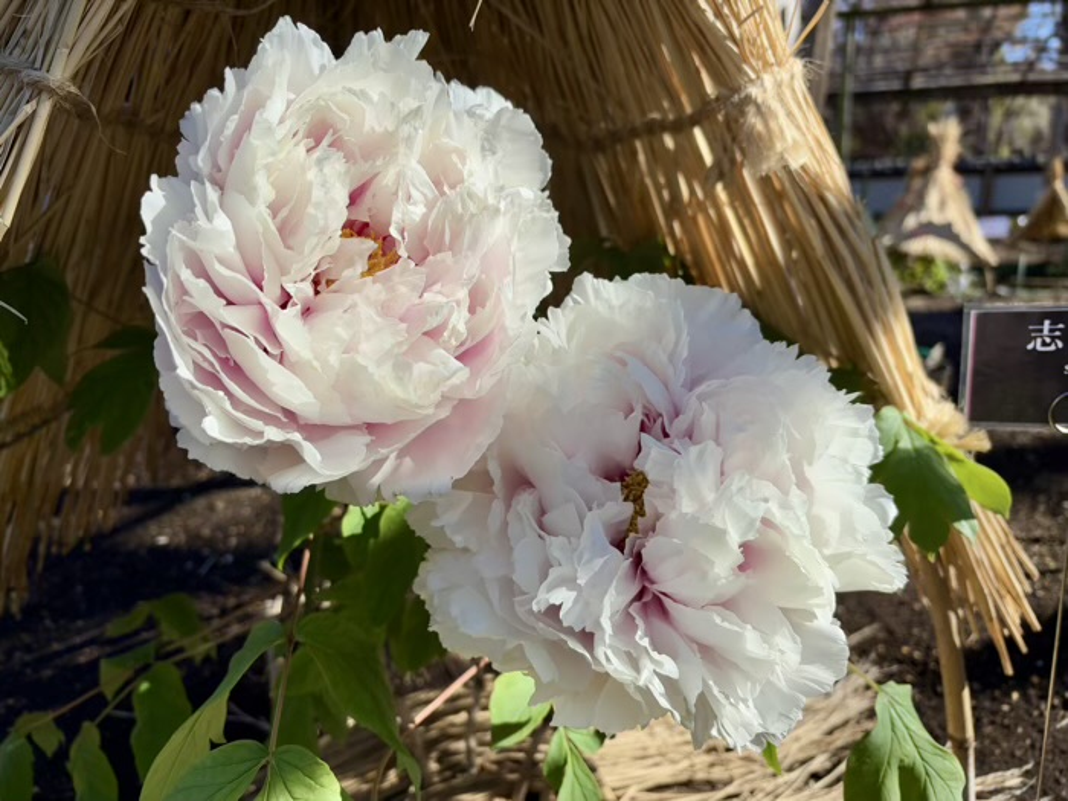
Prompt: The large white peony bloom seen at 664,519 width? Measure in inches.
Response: 6.4 inches

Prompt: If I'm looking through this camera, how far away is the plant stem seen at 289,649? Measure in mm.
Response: 621 millimetres

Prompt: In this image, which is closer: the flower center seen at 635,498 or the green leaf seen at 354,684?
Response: the flower center

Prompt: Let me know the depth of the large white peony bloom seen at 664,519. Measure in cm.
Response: 49.5 centimetres

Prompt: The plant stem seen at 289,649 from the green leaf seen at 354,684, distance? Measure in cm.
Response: 3.5 centimetres

